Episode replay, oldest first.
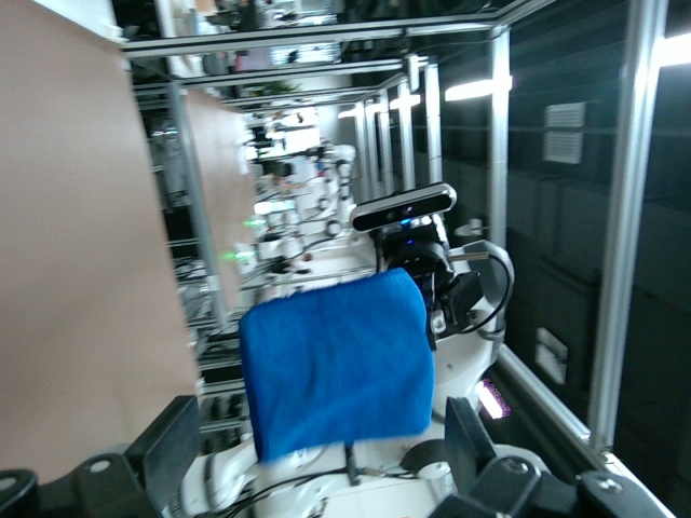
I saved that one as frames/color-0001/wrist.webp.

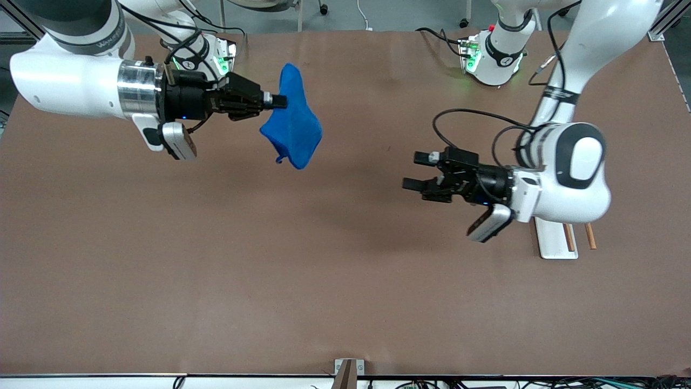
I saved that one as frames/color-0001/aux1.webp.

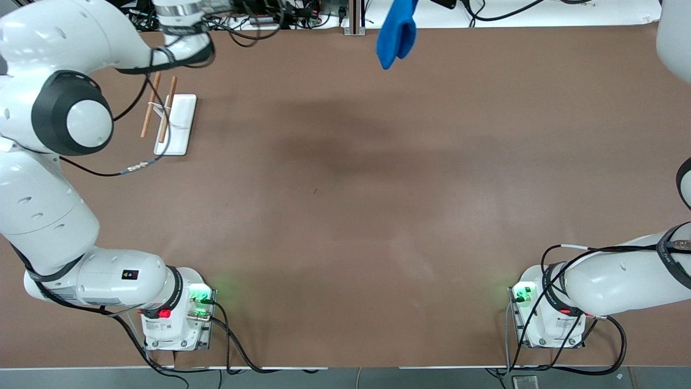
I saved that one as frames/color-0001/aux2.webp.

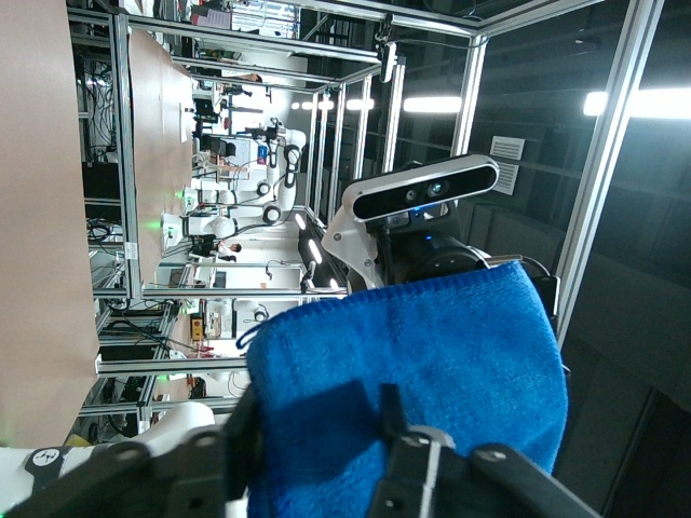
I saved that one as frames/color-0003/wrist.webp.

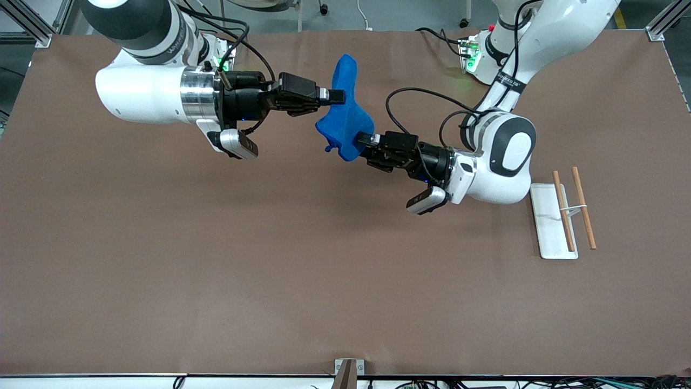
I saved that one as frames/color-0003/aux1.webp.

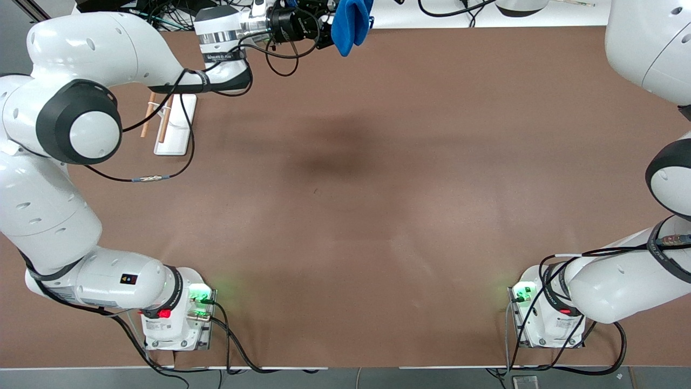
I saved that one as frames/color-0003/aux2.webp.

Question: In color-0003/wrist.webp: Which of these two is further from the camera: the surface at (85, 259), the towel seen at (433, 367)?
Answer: The surface at (85, 259)

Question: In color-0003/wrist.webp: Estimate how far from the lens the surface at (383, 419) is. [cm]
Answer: 13.3 cm

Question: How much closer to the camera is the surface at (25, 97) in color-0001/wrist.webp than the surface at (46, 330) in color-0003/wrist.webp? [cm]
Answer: 24.0 cm

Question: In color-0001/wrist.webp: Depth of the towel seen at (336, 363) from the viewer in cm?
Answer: 27.3 cm

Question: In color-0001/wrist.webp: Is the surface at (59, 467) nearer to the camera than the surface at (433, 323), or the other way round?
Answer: The surface at (433, 323)

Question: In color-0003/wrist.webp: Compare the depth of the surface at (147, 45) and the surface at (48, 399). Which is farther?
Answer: The surface at (147, 45)

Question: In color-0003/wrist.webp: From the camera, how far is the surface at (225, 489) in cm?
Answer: 9.0 cm

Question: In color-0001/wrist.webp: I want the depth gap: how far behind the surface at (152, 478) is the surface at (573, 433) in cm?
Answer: 108.9 cm

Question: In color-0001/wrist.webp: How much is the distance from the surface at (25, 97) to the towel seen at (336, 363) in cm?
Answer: 83.7 cm

